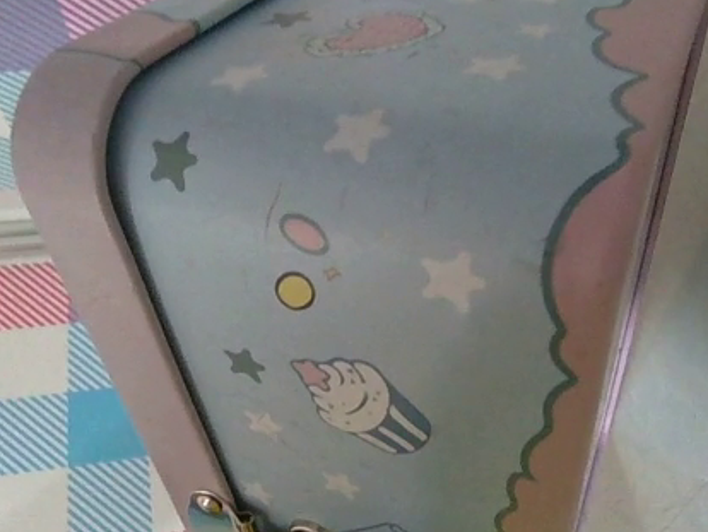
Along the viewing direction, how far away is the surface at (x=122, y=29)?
Approx. 8.5 centimetres
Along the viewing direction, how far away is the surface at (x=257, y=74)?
Approx. 7.8 centimetres
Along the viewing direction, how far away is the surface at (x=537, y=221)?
Approx. 6.3 centimetres
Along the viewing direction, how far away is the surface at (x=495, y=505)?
Approx. 9.1 centimetres
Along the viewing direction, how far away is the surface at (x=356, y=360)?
Approx. 8.1 centimetres
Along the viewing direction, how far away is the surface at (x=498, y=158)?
Approx. 6.5 centimetres
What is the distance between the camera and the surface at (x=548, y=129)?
Approx. 6.5 centimetres
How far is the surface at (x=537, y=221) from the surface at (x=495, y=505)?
Approx. 4.7 centimetres
